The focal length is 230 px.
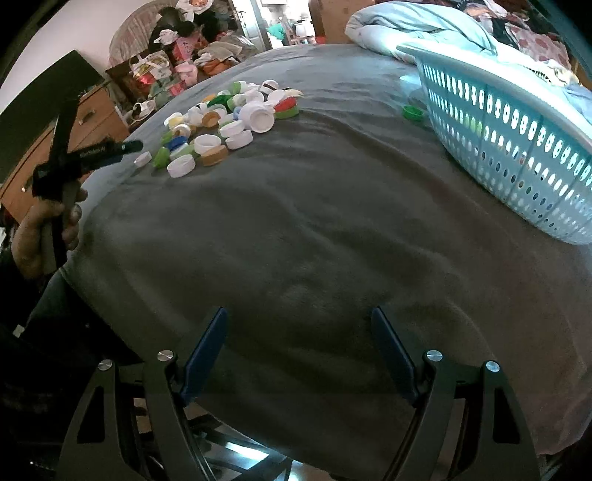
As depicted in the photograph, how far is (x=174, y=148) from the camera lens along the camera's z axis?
25.2 centimetres

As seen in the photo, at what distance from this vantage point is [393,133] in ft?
0.687

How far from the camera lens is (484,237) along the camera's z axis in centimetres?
12.6

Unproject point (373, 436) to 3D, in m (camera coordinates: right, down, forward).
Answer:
(0.040, 0.095, 0.081)

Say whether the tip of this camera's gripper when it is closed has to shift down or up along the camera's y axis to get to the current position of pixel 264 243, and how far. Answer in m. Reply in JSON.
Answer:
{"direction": "up", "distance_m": 0.040}

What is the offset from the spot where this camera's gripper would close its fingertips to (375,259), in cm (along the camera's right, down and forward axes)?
(4.8, -3.0, 0.5)

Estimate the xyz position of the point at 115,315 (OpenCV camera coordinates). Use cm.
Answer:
(-15.5, 5.7, 14.3)

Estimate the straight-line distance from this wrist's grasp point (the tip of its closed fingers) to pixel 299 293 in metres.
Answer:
0.011

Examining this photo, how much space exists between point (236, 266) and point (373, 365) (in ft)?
0.336

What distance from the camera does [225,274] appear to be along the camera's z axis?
14.4cm

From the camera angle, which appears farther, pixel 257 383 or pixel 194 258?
pixel 194 258

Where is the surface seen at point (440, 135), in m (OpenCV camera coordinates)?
(0.148, -0.118, 0.178)

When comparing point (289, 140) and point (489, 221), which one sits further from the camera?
point (289, 140)

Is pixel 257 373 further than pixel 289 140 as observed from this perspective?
No

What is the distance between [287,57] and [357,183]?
33.55 inches

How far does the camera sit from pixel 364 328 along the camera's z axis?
0.114 metres

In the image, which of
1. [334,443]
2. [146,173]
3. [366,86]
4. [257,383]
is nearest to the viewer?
[334,443]

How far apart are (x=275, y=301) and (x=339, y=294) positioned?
0.037m

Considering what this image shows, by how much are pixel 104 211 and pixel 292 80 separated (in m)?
0.447

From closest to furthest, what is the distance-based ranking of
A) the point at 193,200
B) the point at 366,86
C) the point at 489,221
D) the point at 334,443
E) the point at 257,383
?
the point at 334,443, the point at 257,383, the point at 489,221, the point at 193,200, the point at 366,86

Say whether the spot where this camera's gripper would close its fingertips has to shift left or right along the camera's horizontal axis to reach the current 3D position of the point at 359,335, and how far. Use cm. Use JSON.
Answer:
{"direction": "right", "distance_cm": 3.3}

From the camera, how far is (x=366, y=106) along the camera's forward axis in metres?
0.261

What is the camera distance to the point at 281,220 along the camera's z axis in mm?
161

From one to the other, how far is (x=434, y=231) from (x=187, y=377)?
16.4 centimetres

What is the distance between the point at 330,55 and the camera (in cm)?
57.4

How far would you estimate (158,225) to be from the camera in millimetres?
182

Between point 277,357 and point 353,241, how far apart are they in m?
0.084
